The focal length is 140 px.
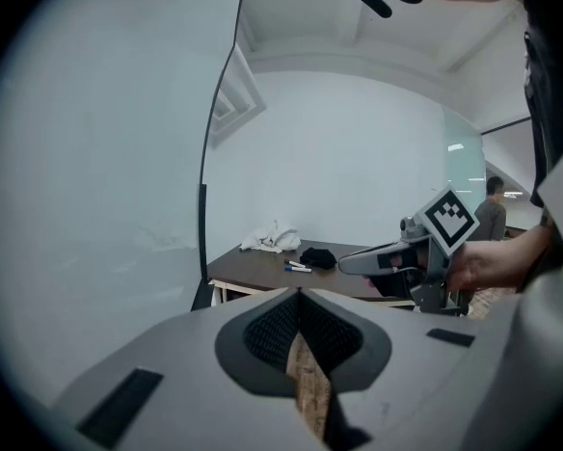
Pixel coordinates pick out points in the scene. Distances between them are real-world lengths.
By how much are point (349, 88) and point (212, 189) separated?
169.0 centimetres

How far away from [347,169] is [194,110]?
119.1cm

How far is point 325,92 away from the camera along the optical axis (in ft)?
3.337

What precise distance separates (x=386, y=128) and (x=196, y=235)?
161.4 centimetres

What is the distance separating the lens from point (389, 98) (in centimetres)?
89.2

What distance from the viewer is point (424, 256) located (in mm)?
124

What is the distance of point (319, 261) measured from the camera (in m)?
0.819

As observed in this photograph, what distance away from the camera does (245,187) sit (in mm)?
1332

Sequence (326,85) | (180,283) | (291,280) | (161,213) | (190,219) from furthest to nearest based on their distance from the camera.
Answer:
(326,85) → (291,280) → (190,219) → (180,283) → (161,213)

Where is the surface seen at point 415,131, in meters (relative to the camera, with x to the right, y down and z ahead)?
(1.283, -0.902, 0.904)

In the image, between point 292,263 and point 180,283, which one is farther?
point 292,263

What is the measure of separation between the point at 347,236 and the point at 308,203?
1.540 feet

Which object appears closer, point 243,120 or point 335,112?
point 335,112

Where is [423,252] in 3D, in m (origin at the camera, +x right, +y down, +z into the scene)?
(0.166, 0.035, 0.126)

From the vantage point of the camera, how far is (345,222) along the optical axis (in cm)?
121.7

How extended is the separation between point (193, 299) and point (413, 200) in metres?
1.681

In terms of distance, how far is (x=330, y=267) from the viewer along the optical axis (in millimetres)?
801

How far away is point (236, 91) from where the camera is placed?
0.940m

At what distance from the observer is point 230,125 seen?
125.2 centimetres

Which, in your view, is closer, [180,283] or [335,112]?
[180,283]

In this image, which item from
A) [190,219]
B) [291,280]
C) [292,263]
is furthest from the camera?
[292,263]

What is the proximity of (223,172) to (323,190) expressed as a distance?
98.3 cm

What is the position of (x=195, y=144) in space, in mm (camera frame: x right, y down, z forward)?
(-226, -206, 317)
